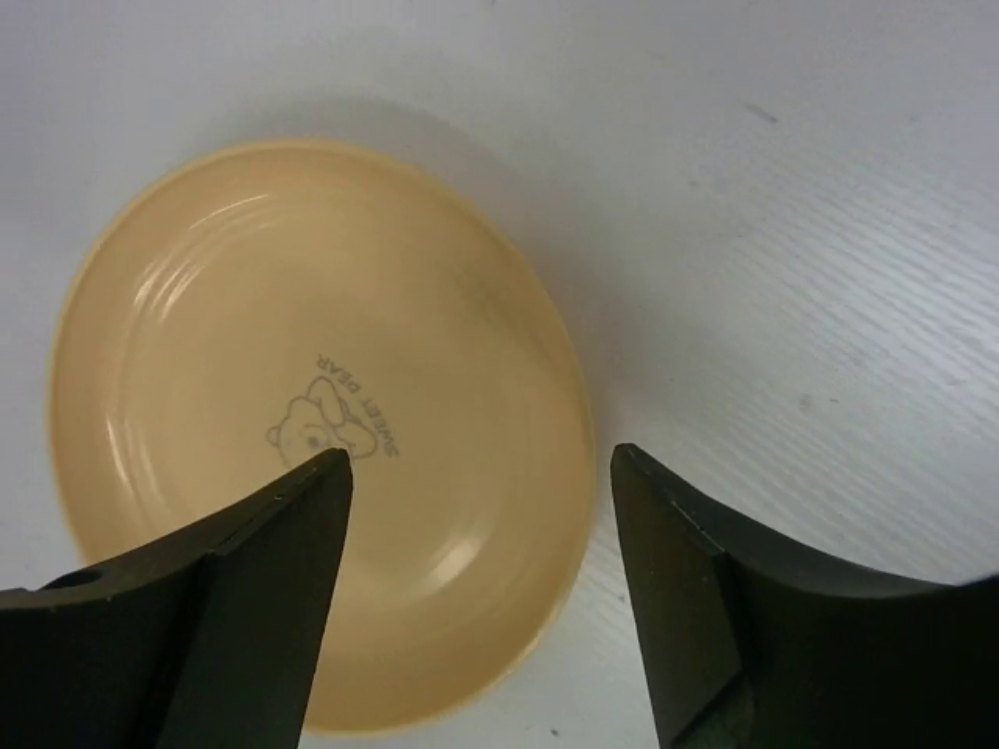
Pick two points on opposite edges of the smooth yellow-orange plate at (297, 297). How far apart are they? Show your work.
Real span ~ 19.5 cm
Edges: (96, 246), (564, 595)
Apparent span = sqrt((564 - 96)**2 + (595 - 246)**2) = 584 px
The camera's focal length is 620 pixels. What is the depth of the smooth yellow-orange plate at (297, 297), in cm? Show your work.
Depth = focal length * real span / apparent span = 620 * 19.5 / 584 = 20.7 cm
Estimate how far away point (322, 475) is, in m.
0.123
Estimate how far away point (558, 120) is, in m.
0.182
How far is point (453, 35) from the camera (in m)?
0.188
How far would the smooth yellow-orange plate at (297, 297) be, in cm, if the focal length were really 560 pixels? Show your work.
Depth = focal length * real span / apparent span = 560 * 19.5 / 584 = 18.7 cm
